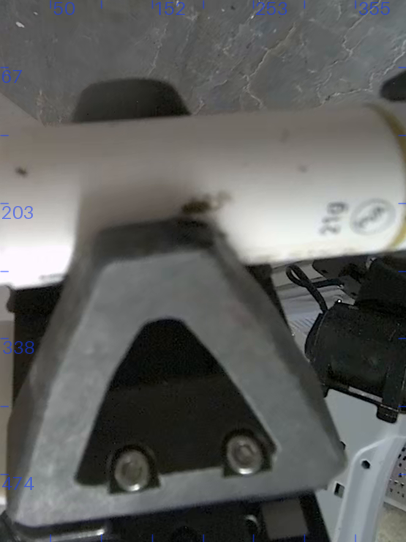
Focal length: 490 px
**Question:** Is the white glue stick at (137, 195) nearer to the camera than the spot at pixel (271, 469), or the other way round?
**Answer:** The white glue stick at (137, 195)

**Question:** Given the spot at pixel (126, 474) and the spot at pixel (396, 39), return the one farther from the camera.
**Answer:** The spot at pixel (396, 39)

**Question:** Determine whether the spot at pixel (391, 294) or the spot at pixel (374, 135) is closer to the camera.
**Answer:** The spot at pixel (374, 135)

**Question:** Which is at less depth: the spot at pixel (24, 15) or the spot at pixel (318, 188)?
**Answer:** The spot at pixel (318, 188)

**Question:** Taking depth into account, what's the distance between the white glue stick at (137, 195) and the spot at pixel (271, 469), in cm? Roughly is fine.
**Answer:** 7 centimetres

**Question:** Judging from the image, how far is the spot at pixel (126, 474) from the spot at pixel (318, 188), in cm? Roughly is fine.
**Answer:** 7 centimetres

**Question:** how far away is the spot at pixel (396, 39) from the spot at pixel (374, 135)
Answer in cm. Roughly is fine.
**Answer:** 30 centimetres

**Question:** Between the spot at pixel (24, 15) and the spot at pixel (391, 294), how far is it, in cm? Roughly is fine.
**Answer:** 42 centimetres

